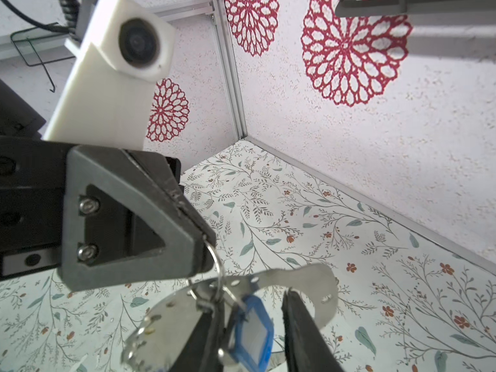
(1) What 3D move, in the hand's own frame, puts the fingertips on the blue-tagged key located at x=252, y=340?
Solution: Left: 0.1 centimeters, down: 0.7 centimeters and back: 1.1 centimeters.
